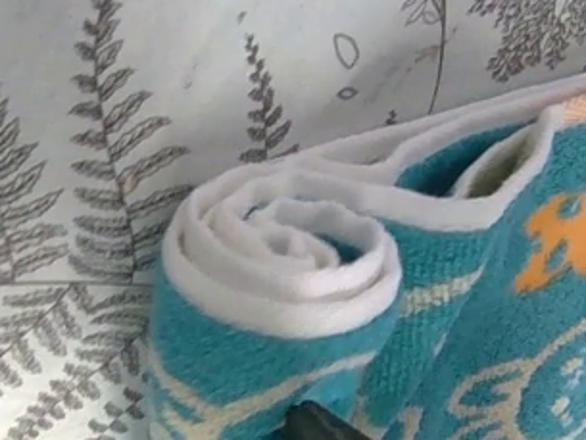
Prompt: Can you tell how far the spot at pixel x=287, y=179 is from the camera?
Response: around 14.8 cm

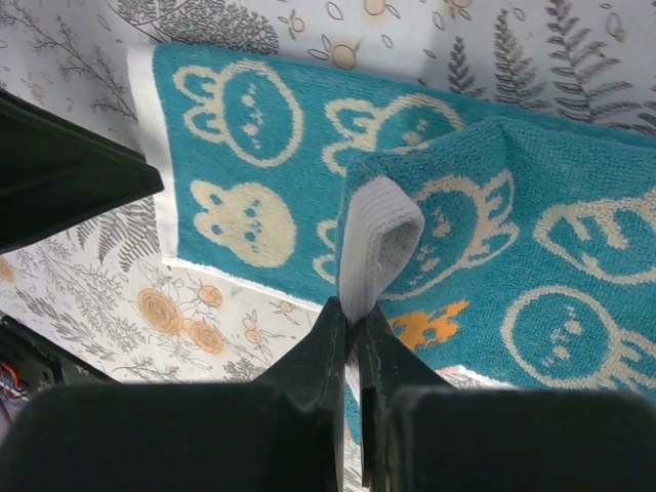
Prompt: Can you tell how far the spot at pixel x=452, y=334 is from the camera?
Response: around 19.3 cm

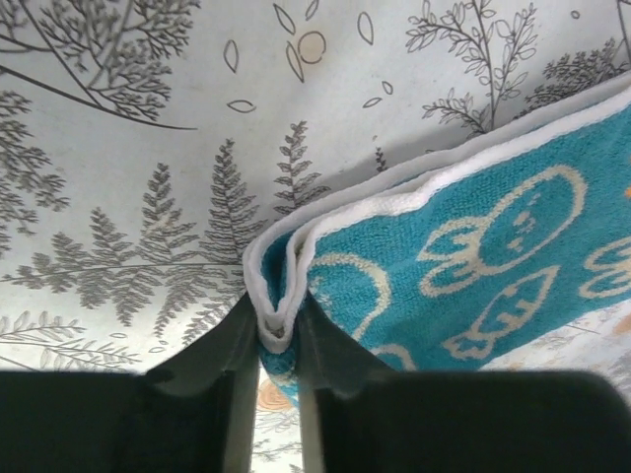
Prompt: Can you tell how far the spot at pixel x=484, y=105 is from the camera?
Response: around 13.4 cm

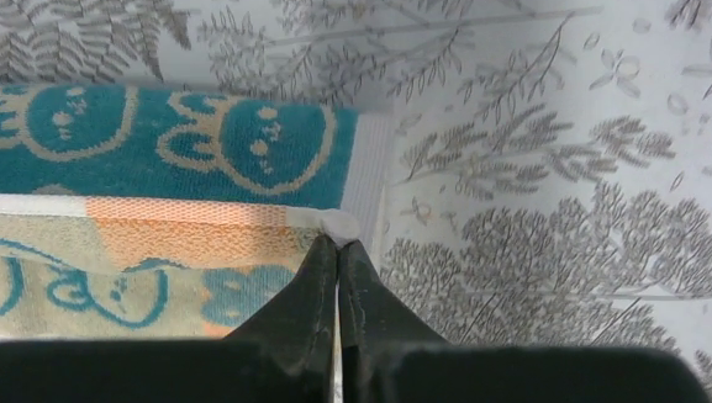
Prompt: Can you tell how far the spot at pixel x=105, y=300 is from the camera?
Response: around 26.1 cm

